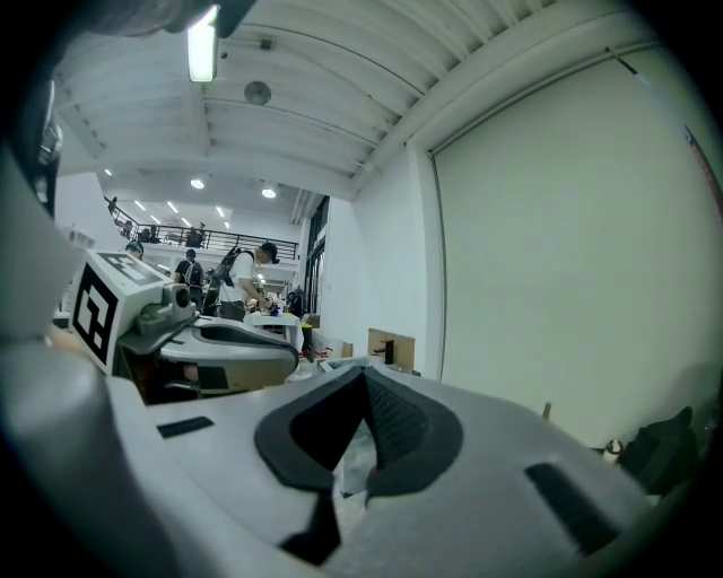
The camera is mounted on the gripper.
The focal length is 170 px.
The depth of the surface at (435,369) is 101.4 cm.
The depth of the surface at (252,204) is 569.6 cm.
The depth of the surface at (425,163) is 127.5 cm.
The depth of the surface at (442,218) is 119.7 cm.
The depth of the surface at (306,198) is 567.4 cm.
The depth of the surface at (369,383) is 9.4 cm.
